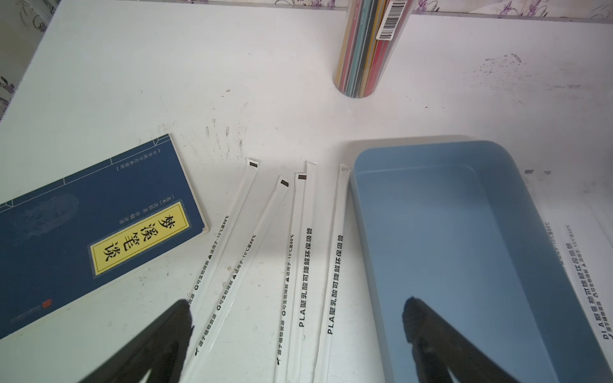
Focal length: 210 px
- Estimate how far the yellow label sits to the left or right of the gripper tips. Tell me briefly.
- Looks like 6.5 inches left.
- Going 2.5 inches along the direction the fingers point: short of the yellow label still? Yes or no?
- yes
